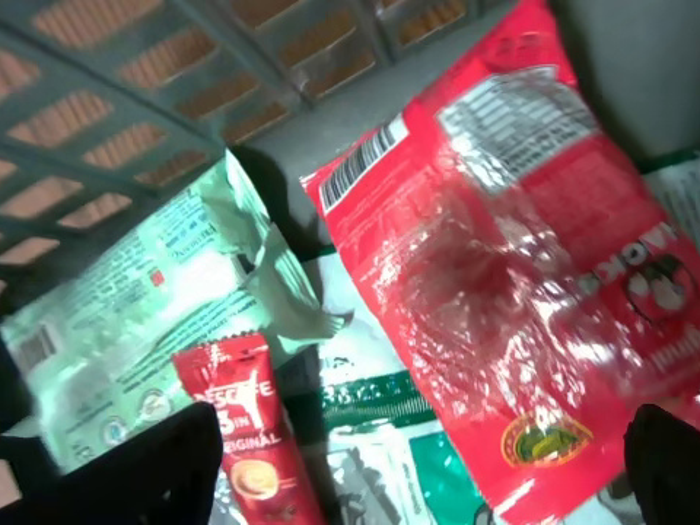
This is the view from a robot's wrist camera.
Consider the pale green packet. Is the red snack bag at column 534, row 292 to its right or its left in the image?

right

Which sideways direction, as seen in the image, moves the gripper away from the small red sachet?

right

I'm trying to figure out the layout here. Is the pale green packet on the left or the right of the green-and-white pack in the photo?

left

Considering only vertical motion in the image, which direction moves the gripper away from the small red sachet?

up

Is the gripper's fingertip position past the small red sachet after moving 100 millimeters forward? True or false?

true

